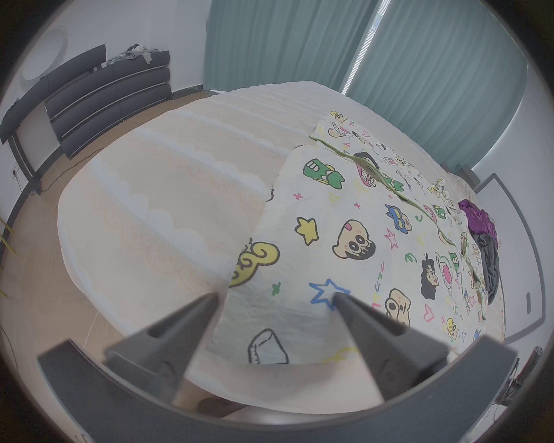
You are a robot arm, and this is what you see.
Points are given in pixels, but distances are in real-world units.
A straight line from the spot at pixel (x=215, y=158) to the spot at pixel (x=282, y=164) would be 0.071 m long.
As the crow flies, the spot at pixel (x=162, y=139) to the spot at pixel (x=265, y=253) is 0.182 m.
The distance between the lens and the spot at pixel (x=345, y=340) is 0.077 m.
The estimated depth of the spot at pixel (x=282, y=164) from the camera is 0.159 m.
